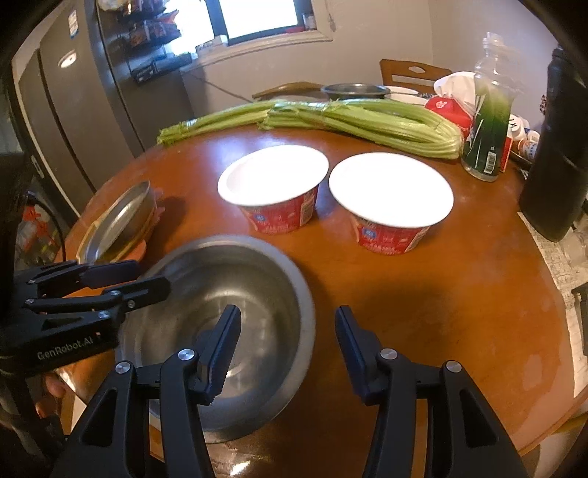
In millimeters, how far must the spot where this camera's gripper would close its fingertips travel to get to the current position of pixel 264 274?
42

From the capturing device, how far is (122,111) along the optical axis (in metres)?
0.64

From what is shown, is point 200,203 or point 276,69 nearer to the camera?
point 200,203

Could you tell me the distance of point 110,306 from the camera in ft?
0.32

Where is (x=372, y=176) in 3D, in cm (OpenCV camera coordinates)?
(8.1, -7.4, 20.7)

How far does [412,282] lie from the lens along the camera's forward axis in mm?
167

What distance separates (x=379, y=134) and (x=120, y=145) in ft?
3.39

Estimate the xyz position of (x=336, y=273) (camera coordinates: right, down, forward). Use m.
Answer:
(0.039, 0.019, 0.186)

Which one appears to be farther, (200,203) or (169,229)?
(200,203)

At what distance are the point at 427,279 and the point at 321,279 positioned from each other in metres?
0.09

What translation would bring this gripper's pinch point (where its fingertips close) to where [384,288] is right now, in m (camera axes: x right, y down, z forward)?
(0.075, -0.007, 0.040)

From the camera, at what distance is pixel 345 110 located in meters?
0.33

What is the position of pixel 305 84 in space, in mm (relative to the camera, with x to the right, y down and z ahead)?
(84, -934, 1016)

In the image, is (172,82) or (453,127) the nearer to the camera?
(453,127)

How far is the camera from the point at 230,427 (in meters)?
0.08

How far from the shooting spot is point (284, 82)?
42.07 inches

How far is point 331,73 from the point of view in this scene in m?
1.00

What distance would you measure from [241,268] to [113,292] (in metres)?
0.10

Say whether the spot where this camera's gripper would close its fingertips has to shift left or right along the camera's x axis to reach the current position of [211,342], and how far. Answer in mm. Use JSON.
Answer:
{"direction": "left", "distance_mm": 34}

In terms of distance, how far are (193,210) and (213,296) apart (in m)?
0.15

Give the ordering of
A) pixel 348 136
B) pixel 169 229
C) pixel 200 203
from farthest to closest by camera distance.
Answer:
pixel 348 136
pixel 200 203
pixel 169 229

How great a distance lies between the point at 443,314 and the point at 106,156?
1.29 metres

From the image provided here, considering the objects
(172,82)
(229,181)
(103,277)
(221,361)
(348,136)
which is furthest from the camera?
(172,82)

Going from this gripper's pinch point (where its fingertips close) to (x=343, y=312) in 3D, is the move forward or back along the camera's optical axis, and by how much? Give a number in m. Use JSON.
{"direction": "back", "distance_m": 0.022}

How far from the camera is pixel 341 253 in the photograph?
199mm

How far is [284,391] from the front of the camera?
0.312 feet

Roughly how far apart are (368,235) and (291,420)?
150 mm
